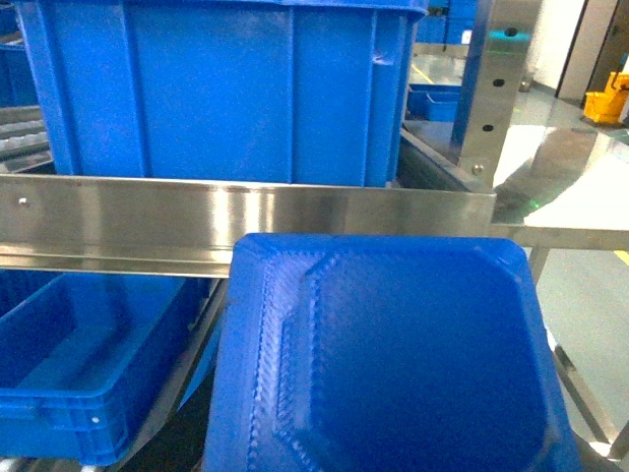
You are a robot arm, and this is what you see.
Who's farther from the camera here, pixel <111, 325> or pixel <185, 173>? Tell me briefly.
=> Pixel <111, 325> sits farther back.
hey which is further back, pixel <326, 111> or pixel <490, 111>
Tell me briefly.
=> Pixel <490, 111> lies farther out.
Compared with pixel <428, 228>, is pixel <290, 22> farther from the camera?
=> No.
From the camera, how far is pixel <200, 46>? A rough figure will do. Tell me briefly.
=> That's 34 centimetres.
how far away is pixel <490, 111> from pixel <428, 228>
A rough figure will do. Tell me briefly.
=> ~18 centimetres
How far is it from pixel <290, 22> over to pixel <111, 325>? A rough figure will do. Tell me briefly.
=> I get 99 centimetres.
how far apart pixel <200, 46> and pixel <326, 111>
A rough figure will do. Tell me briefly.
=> It's about 11 centimetres.
